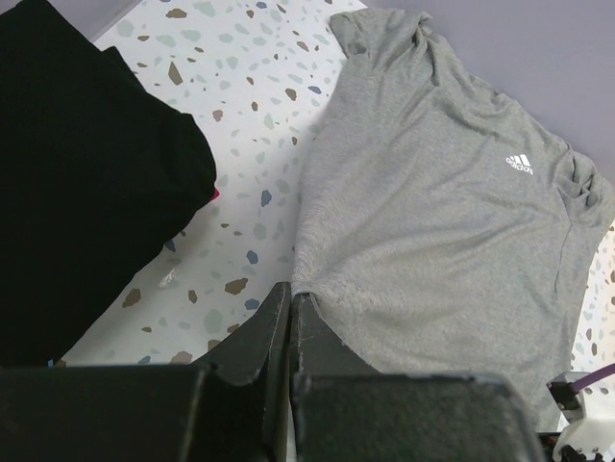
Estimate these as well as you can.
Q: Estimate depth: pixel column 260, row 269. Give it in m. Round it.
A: 0.41m
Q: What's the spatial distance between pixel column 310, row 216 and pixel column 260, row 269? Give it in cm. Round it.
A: 9cm
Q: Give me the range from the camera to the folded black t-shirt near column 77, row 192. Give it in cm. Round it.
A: 28cm
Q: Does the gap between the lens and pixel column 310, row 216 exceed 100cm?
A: no
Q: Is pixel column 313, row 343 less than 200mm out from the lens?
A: yes
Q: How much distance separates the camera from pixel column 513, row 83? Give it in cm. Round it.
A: 65cm
